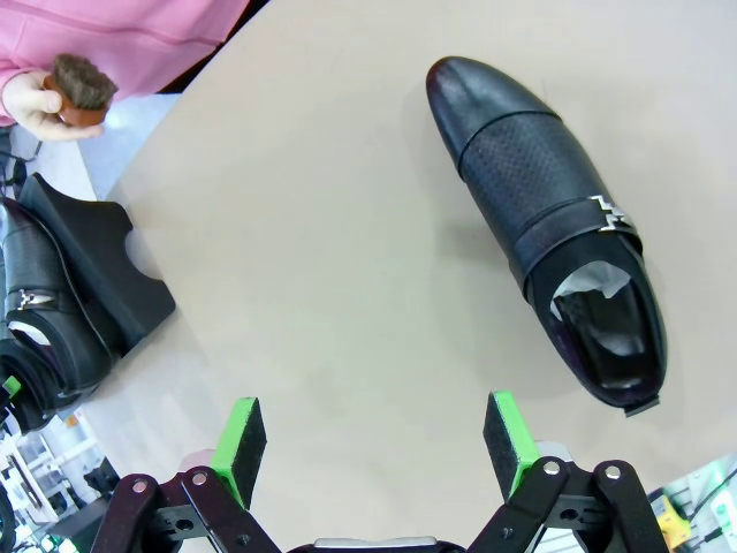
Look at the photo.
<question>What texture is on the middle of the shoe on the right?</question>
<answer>Fine woven-looking texture</answer>
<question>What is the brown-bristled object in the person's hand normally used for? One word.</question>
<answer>Brushing</answer>
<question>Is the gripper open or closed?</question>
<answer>Open</answer>
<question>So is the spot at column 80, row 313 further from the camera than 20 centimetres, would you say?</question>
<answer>Yes</answer>
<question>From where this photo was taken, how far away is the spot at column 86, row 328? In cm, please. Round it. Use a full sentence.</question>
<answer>The camera is separated from the spot at column 86, row 328 by 39 centimetres.</answer>
